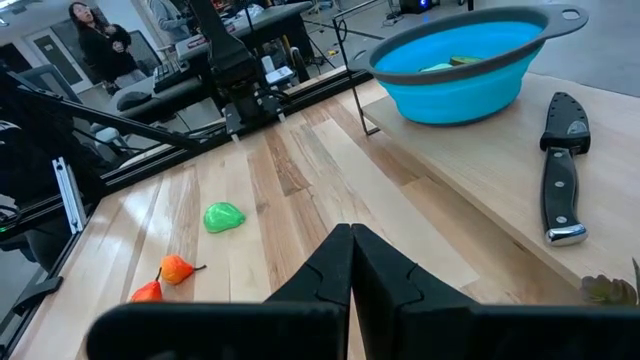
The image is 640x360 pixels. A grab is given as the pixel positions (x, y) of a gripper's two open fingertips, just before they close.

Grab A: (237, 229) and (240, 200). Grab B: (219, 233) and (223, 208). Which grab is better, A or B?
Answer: B

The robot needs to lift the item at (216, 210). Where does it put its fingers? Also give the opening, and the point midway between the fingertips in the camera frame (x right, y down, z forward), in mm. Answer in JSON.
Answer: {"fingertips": [[196, 229], [250, 204]], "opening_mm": 83, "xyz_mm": [-137, 49, 456]}

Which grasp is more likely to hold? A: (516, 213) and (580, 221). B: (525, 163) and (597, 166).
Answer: B

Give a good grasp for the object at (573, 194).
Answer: [[533, 161], [589, 165]]

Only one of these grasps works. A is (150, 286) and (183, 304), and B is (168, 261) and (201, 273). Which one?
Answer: B

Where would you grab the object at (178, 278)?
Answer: [[156, 292], [200, 256]]

